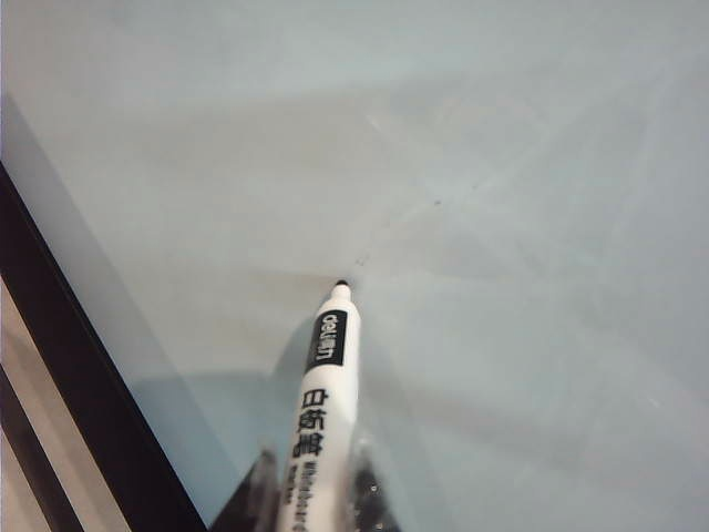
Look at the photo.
Question: Quick one: depth of pixel (252, 109)? Answer in centimeters. Use a full sentence.
Answer: The scene depth at pixel (252, 109) is 21.6 cm.

